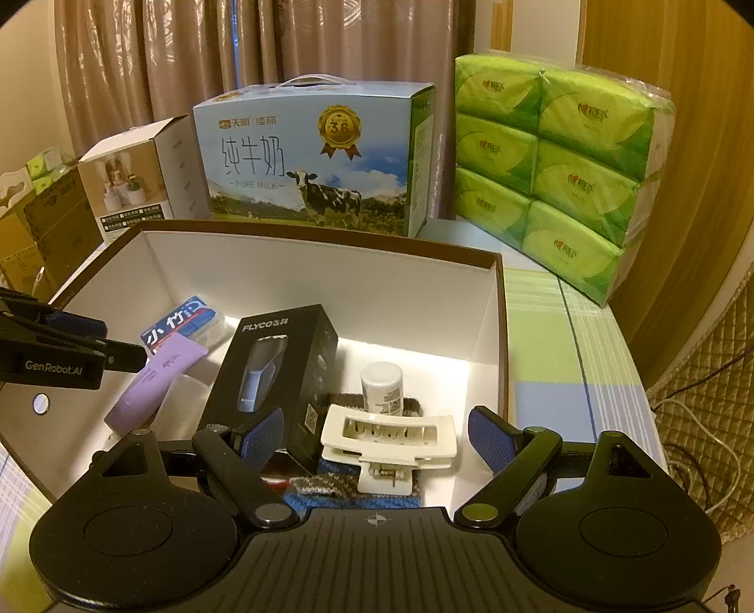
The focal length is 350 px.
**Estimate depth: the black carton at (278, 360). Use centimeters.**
23.2 centimeters

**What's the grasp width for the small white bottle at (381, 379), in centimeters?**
2.5 centimeters

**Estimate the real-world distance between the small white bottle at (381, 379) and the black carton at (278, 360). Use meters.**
0.073 meters

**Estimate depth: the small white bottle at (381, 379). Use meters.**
0.213 meters

